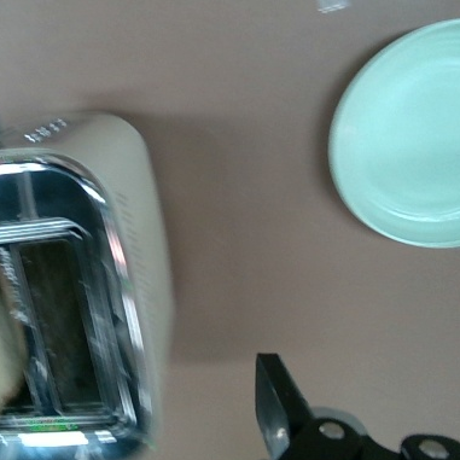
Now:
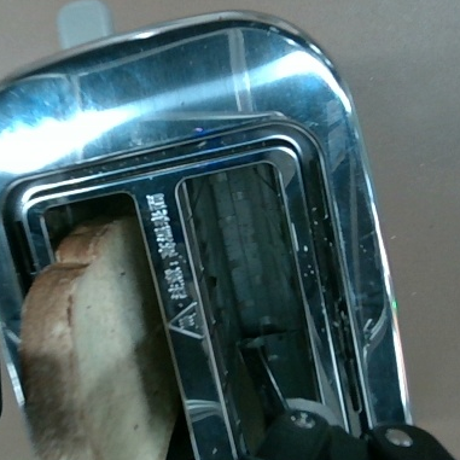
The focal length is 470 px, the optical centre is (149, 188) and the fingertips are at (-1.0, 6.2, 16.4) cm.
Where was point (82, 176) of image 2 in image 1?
out of view
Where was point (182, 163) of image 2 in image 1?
[18, 236]
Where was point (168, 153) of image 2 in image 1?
[9, 231]
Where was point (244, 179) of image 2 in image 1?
[57, 244]
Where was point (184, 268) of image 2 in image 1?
[19, 287]
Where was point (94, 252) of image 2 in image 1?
out of view
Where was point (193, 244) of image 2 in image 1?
[24, 277]
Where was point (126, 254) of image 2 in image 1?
out of view
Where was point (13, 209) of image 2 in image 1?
out of view
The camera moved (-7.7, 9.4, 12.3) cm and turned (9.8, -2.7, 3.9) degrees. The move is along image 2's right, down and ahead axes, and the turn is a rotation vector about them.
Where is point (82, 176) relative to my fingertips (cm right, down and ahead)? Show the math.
In image 1: out of view, so can't triangulate
Depth ≈ 16.9 cm
Right of the camera = (x − centre x) × depth / focal length = (82 − 149) × 16.9 / 470 = -2.4 cm
Down from the camera = (y − centre y) × depth / focal length = (176 − 188) × 16.9 / 470 = -0.4 cm
Offset = (right, down, depth) − fingertips = (-2.4, -0.4, 16.9) − (-1.0, 6.2, 16.4) = (-1.4, -6.6, 0.5) cm
Between the fingers? no
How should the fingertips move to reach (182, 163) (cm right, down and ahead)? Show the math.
In image 1: (18, 236)
Lens distortion: small
Without the rotation = (18, 236) rotated by (-9.8, 2.7, -3.9) degrees = (44, 327)
Parallax in y = 327 − 163 = 164 px
Pixels from centre = 327 − 188 = 139 px
Depth = (focal length × move down − pixels from centre × move ahead) / parallax = (470 × 9.4 − 139 × 12.3) / 164 = (4418 − 1709.7) / 164 = 2708.3 / 164 = 16.5 cm
Right of the camera = (x − centre x) × depth / focal length = (182 − 149) × 16.5 / 470 = 1.2 cm
Down from the camera = (y − centre y) × depth / focal length = (163 − 188) × 16.5 / 470 = -0.9 cm
Offset = (right, down, depth) − fingertips = (1.2, -0.9, 16.5) − (-1.0, 6.2, 16.4) = (2.2, -7.1, 0.1) cm
Between the fingers? no
